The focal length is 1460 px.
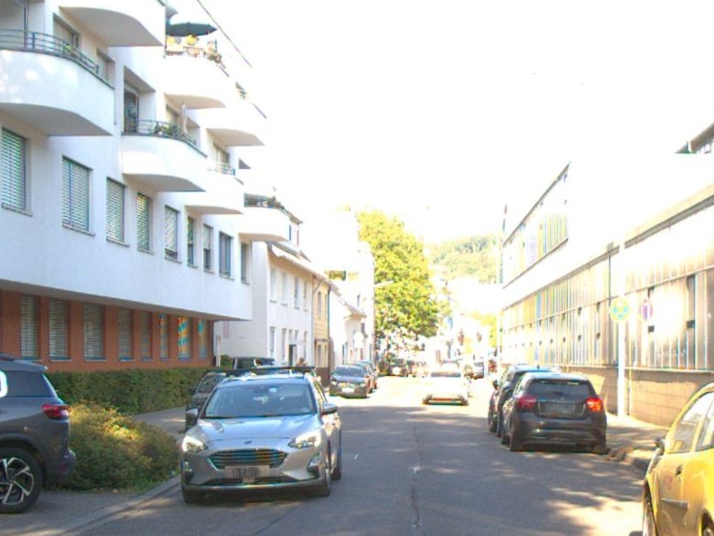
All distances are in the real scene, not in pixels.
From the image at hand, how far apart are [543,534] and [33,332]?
25018mm

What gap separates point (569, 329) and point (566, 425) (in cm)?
2770

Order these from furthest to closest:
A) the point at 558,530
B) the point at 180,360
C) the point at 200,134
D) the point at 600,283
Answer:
the point at 180,360, the point at 200,134, the point at 600,283, the point at 558,530

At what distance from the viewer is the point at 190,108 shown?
4655cm

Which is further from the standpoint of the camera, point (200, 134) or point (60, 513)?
point (200, 134)

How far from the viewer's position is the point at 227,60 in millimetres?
55809

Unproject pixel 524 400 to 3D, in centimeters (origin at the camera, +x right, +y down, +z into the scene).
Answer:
(308, 231, 2656)

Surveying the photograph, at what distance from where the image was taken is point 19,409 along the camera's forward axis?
16146 mm

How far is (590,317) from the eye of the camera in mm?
47508

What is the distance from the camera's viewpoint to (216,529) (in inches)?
583

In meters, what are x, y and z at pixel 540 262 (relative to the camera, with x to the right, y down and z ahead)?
(8.22, -0.23, 65.43)

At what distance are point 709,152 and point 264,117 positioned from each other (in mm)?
16389

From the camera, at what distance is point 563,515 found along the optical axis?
606 inches

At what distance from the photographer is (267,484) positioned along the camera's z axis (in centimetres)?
1744

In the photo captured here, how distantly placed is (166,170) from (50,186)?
7138mm

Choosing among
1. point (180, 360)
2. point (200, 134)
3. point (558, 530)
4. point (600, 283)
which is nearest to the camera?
point (558, 530)

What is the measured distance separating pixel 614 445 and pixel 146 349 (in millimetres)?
24635

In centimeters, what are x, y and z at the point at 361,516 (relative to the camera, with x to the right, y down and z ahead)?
(4, 250, 1531)

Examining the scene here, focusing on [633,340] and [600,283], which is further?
[600,283]

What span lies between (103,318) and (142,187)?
4201mm

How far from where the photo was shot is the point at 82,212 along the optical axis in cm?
3577

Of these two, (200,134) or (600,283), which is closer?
(600,283)

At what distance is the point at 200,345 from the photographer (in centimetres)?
5736
